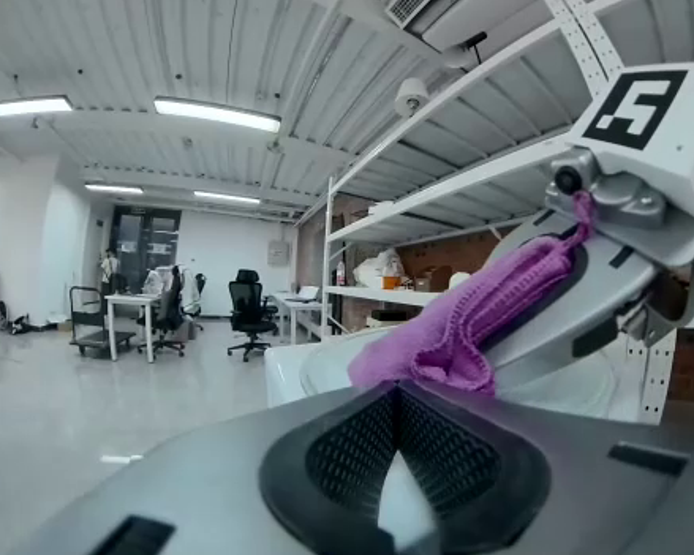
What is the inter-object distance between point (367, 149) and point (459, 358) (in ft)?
11.525

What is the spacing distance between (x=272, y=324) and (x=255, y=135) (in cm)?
257.9

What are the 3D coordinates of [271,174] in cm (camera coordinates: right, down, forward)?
(-141.5, -183.1, 412.5)

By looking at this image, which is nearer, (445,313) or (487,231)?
(445,313)

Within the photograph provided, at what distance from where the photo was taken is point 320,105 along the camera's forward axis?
2.272m

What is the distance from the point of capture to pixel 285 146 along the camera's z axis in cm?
300.9

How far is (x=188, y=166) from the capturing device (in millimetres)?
3770

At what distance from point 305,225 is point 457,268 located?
167.40 inches

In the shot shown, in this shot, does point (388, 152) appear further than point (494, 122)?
Yes

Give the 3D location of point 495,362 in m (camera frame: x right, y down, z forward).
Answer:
(0.070, 0.043, 0.098)

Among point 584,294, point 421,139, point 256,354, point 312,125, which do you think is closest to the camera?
point 584,294

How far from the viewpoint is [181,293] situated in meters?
3.065

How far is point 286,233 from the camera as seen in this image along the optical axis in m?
5.660

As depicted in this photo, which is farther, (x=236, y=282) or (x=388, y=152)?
(x=236, y=282)

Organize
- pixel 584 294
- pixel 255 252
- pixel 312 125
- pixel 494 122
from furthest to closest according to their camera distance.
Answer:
pixel 255 252 → pixel 312 125 → pixel 494 122 → pixel 584 294

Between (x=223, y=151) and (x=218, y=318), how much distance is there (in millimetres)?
3815

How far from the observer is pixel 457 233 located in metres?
1.448

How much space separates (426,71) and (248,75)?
163.9 centimetres

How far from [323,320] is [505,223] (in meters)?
1.545

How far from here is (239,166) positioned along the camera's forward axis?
382.9 centimetres

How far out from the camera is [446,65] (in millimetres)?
886

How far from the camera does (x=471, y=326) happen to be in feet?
0.336

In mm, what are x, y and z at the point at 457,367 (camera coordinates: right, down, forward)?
(51, 44, 102)
